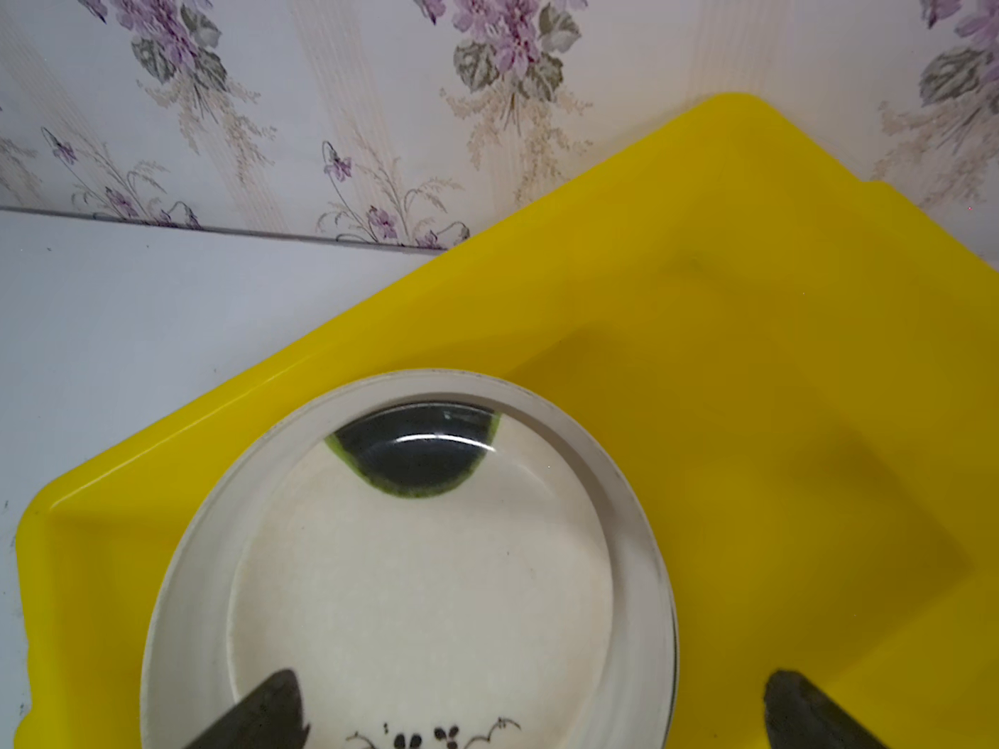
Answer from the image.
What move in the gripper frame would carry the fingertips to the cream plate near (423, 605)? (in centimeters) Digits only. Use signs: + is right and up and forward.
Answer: (-4.3, -6.8, 8.7)
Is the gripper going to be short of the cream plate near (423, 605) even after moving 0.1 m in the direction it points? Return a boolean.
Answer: false
